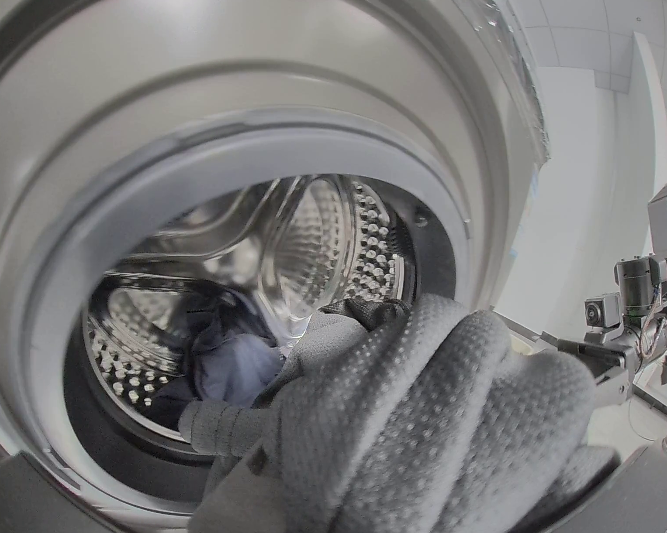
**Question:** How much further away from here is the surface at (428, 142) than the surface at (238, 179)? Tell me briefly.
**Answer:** Around 4.9 cm, I think.

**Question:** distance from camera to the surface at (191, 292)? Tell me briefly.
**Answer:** Close to 34.5 cm.

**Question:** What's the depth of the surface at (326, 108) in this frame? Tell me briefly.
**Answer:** I'd estimate 7.3 cm.

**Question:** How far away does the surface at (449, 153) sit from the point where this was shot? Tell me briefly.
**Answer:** The camera is 12.3 cm from the surface at (449, 153).

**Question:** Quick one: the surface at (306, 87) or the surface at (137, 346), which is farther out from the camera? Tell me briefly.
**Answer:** The surface at (137, 346) is further away.

